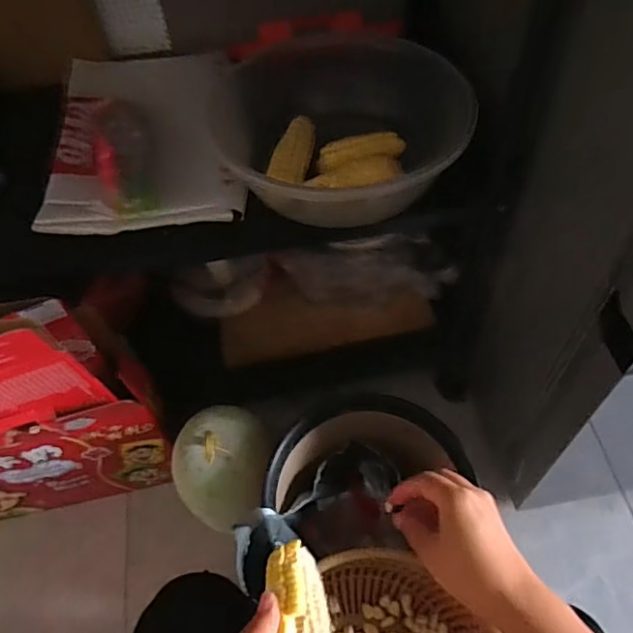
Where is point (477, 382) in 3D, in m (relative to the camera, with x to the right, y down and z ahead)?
(0.272, 0.112, 0.954)

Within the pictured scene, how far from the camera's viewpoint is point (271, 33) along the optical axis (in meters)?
0.854

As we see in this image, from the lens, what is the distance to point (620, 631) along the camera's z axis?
2.612 feet

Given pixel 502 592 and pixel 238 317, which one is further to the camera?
pixel 238 317

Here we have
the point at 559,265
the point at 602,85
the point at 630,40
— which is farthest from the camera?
the point at 559,265

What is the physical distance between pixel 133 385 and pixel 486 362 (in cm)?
54.2

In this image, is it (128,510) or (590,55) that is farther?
(128,510)

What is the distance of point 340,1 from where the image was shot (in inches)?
33.71

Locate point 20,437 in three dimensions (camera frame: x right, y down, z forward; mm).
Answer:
(-358, 146, 685)

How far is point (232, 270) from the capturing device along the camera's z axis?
93.0 centimetres

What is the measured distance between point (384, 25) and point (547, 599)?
0.807m

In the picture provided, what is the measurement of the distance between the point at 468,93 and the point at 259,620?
546 millimetres

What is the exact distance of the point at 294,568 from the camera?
0.376m

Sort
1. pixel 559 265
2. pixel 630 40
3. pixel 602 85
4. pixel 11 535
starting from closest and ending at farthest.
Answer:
pixel 630 40 < pixel 602 85 < pixel 559 265 < pixel 11 535

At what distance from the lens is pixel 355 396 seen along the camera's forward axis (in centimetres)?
101.6

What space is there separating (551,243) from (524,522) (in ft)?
1.518

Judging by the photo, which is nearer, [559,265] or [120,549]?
[559,265]

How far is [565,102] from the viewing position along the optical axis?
56.1 centimetres

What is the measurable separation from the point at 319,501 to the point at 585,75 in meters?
0.617

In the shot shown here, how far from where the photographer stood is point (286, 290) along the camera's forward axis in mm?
990

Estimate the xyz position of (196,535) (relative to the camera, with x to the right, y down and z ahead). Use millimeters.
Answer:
(-201, 369, 951)

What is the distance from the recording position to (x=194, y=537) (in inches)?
37.35

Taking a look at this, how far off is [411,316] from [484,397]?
0.182m
